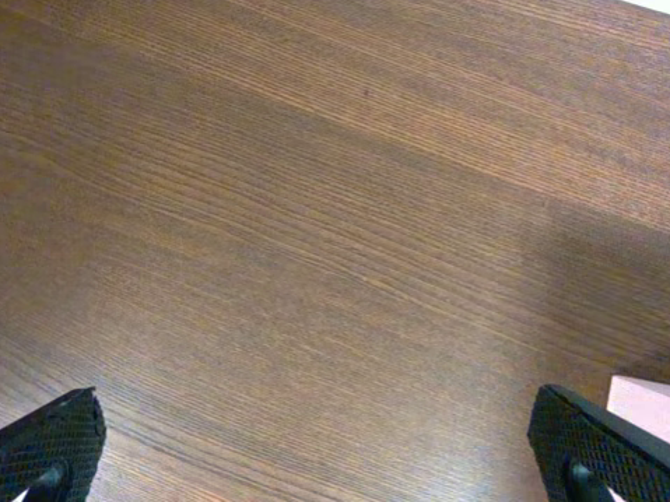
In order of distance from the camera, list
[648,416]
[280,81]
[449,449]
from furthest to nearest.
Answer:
[280,81] > [449,449] > [648,416]

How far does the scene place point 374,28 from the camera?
13.17 inches

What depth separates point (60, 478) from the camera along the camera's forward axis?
0.263 feet

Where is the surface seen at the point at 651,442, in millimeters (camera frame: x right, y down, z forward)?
(48, 29, 69)

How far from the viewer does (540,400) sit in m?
0.094

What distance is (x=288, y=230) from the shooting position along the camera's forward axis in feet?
1.075

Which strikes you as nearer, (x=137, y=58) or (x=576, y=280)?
(x=576, y=280)

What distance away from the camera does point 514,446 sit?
0.313 m

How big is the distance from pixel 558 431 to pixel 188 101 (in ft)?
1.074

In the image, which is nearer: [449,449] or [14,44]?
[449,449]

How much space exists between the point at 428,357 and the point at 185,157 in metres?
0.228

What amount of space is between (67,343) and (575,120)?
1.318 feet

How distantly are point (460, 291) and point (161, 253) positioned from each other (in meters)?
0.217

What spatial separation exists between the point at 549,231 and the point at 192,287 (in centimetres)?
25.6

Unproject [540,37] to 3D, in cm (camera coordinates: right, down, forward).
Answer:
(14.8, -15.4, 33.0)

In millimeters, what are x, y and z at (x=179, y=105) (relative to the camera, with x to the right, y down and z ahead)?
(-117, -109, 337)

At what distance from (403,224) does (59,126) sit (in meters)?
0.271

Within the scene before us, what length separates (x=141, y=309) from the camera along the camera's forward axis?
0.328 metres

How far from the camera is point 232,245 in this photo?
32.8 centimetres

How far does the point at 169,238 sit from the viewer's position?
0.330m

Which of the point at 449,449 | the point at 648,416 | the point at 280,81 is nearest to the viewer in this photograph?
the point at 648,416

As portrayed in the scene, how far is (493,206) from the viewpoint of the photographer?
32.3cm

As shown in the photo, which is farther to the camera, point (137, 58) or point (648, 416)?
point (137, 58)
